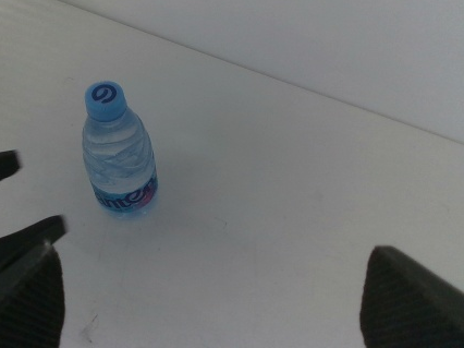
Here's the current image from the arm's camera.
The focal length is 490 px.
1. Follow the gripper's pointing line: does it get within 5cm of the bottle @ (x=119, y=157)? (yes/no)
No.
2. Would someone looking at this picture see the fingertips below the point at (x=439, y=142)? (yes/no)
Yes.
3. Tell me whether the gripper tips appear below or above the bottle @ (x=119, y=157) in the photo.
Below.
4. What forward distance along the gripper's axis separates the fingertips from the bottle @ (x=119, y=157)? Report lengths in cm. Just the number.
30.3
